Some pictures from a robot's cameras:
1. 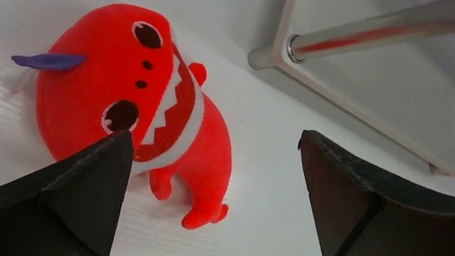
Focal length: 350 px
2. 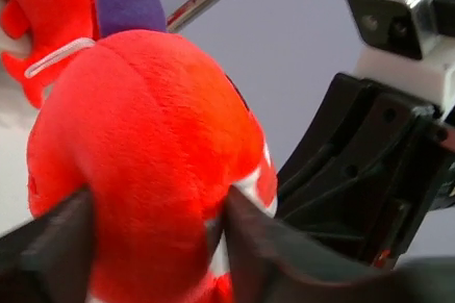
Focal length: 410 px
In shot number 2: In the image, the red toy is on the left.
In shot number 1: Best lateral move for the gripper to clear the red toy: right.
